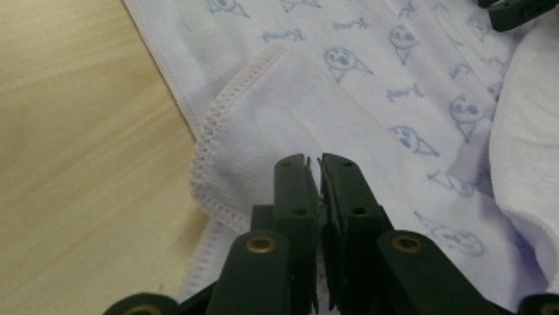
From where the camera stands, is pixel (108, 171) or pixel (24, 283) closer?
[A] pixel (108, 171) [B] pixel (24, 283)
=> [B] pixel (24, 283)
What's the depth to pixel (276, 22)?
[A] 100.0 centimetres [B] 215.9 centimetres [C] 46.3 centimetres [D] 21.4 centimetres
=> [D] 21.4 centimetres
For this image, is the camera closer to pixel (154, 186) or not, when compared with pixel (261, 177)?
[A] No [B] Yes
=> [A] No
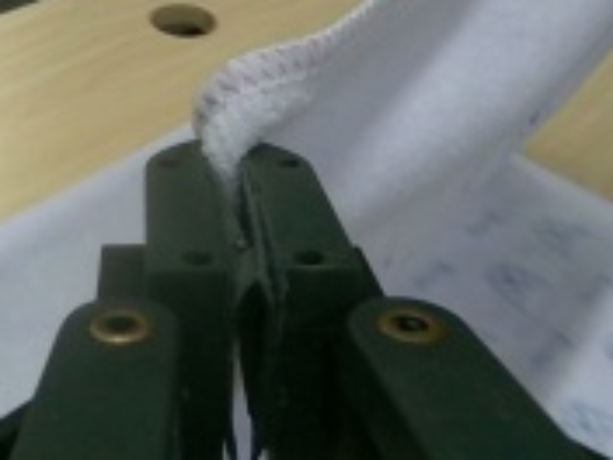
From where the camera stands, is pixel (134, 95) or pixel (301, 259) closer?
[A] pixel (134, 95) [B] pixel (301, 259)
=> [B] pixel (301, 259)
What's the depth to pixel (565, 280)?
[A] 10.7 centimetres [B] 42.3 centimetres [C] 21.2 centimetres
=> [B] 42.3 centimetres
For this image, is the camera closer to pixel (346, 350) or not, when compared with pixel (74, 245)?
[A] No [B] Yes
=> [B] Yes
